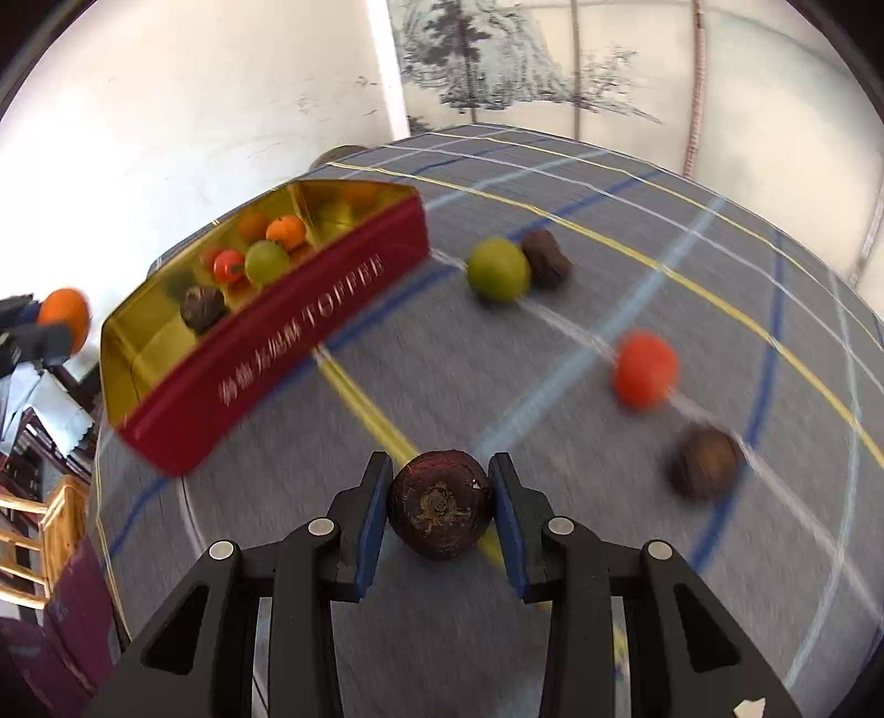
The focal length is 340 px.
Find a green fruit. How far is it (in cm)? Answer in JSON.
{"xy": [498, 273], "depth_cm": 17.2}
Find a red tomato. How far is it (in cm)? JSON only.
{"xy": [646, 367], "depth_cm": 12.5}
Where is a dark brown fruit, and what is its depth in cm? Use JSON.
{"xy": [440, 507], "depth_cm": 9.9}
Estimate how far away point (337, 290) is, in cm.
18.1
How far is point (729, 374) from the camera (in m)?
0.142
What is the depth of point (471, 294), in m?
0.203
